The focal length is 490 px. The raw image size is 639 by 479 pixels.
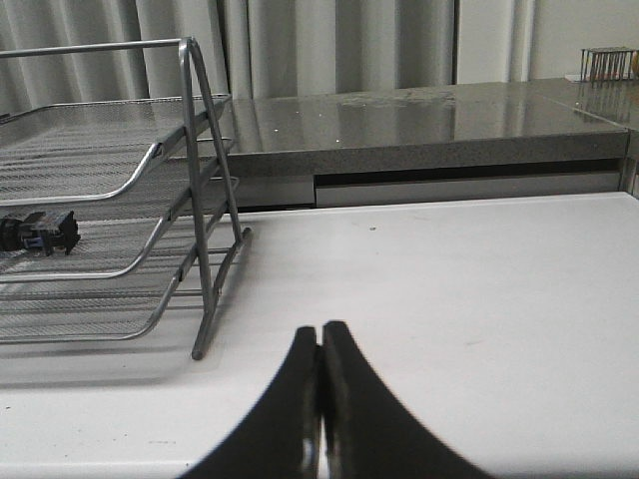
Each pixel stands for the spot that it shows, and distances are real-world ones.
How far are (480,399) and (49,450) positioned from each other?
30.3 cm

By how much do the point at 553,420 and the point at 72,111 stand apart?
0.67 m

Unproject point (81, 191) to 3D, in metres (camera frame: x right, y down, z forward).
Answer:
(-0.191, -0.030, 0.389)

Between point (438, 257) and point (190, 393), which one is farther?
point (438, 257)

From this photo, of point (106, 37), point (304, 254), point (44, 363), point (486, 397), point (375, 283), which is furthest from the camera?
point (106, 37)

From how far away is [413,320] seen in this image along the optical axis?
45.4 cm

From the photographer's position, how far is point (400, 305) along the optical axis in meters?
0.48

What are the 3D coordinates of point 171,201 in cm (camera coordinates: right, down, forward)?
(-14.7, -2.7, 47.5)

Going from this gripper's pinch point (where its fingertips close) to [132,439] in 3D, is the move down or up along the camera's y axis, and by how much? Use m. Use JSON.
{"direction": "down", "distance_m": 0.115}

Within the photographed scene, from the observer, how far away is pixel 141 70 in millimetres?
1257

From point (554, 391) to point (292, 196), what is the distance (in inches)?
18.44

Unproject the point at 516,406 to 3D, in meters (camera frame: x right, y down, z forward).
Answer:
(0.136, 0.125, 0.347)

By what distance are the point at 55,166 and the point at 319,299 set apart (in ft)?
0.95

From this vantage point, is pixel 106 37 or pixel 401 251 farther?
pixel 106 37

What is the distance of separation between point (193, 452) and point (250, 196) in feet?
1.51

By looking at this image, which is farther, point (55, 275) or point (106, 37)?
point (106, 37)

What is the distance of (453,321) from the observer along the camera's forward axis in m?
0.45

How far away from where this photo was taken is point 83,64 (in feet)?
4.07

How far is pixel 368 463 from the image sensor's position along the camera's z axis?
0.205 feet

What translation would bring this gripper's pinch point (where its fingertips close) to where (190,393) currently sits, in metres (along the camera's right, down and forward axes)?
(-0.104, 0.096, 0.265)

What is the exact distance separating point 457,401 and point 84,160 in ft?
1.34

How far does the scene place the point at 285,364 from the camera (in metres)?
0.09

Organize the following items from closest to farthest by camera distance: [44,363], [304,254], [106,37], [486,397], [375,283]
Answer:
1. [486,397]
2. [44,363]
3. [375,283]
4. [304,254]
5. [106,37]

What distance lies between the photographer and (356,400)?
0.08 meters

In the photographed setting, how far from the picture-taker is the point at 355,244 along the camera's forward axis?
0.62 metres

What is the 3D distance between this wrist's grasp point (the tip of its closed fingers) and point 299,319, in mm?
358

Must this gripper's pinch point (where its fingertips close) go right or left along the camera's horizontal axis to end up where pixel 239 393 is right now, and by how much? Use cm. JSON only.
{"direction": "left", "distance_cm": 6.6}
